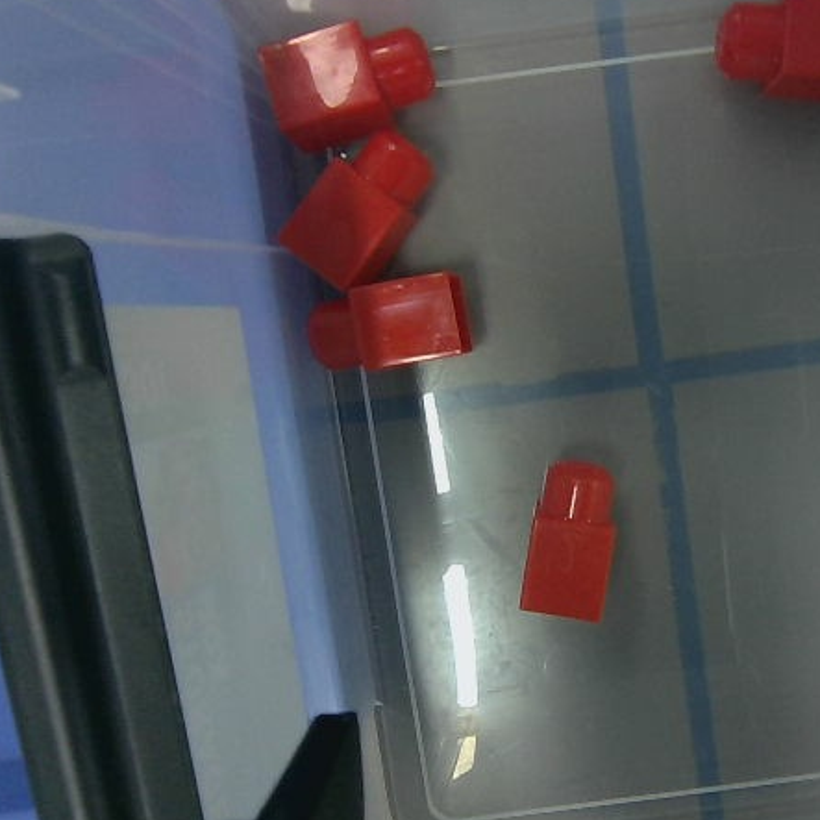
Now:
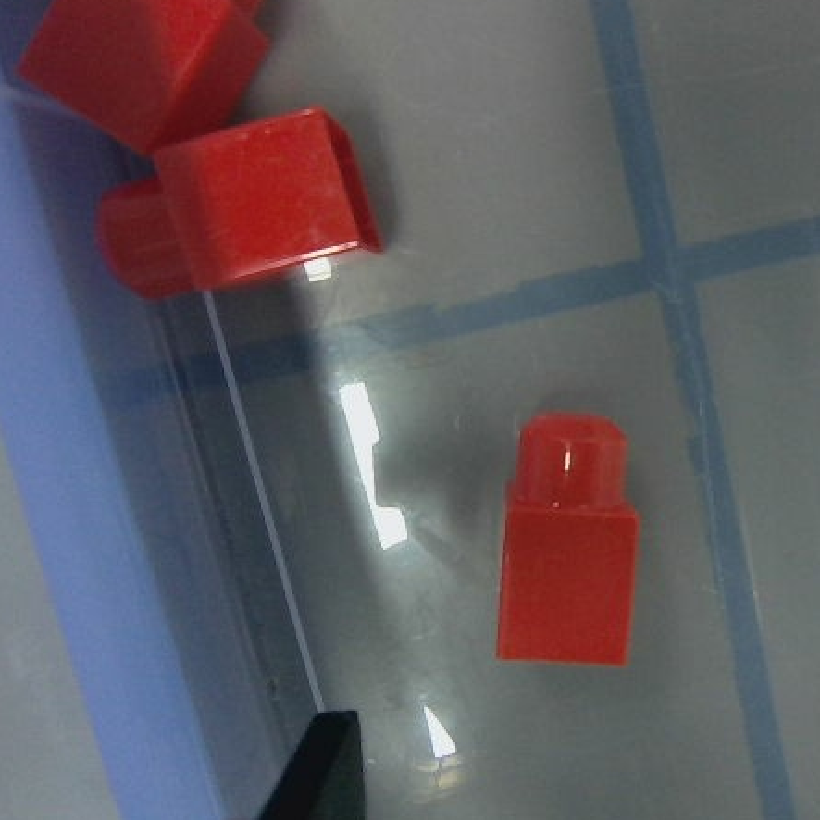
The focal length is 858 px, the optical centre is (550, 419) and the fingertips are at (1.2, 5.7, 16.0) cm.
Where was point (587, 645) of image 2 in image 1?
[577, 608]
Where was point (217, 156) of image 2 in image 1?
[384, 295]
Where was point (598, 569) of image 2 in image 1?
[589, 561]
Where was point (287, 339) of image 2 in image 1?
[407, 398]
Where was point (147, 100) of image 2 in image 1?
[348, 262]
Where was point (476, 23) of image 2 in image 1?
[545, 213]
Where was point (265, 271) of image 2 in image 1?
[404, 363]
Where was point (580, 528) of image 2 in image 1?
[579, 534]
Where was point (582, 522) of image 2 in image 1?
[581, 531]
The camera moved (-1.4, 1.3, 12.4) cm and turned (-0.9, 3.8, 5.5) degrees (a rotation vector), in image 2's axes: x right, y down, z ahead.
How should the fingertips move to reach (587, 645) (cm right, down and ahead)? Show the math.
In image 1: (577, 608)
Lens distortion: small
Without the rotation = (577, 608) rotated by (0.9, -3.8, -5.5) degrees = (537, 593)
Disparity in y = 593 - 645 = -52 px
Pixels from centre = 593 - 419 = 174 px
Depth = (focal length * move down - pixels from centre * move ahead) / disparity = (858 * 1.3 - 174 * 12.4) / (-52) = (1115.4 - 2157.6) / (-52) = -1042.2 / (-52) = 20.0 cm
Right of the camera = (x - centre x) * depth / focal length = (587 - 550) * 20.0 / 858 = 0.9 cm
Down from the camera = (y - centre y) * depth / focal length = (645 - 419) * 20.0 / 858 = 5.3 cm
From the fingertips = (right, down, depth) - fingertips = (0.9, 5.3, 20.0) - (1.2, 5.7, 16.0) = (-0.3, -0.4, 4.0) cm
If I closed now, would that point be between the fingertips? no
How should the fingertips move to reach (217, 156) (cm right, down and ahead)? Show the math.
In image 1: (384, 295)
Lens distortion: small
Without the rotation = (384, 295) rotated by (0.9, -3.8, -5.5) degrees = (312, 299)
Disparity in y = 299 - 156 = 143 px
Pixels from centre = 299 - 419 = -120 px
Depth = (focal length * move down - pixels from centre * move ahead) / disparity = (858 * 1.3 - (-120) * 12.4) / 143 = (1115.4 - (-1488)) / 143 = 2603.4 / 143 = 18.2 cm
Right of the camera = (x - centre x) * depth / focal length = (217 - 550) * 18.2 / 858 = -7.1 cm
Down from the camera = (y - centre y) * depth / focal length = (156 - 419) * 18.2 / 858 = -5.6 cm
From the fingertips = (right, down, depth) - fingertips = (-7.1, -5.6, 18.2) - (1.2, 5.7, 16.0) = (-8.3, -11.3, 2.2) cm
If I closed now, would that point be between the fingertips? no
